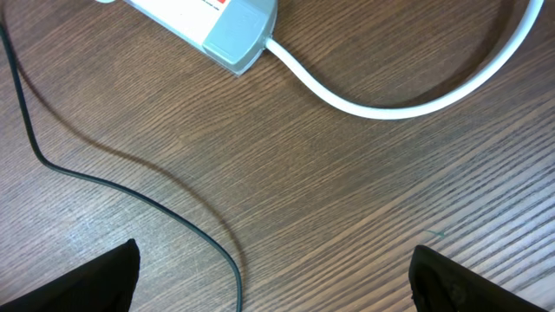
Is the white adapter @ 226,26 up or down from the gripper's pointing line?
up
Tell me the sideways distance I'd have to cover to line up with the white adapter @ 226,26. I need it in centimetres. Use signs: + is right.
-3.4
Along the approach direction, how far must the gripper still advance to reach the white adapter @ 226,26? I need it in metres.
0.144
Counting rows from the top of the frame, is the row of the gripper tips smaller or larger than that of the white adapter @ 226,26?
larger
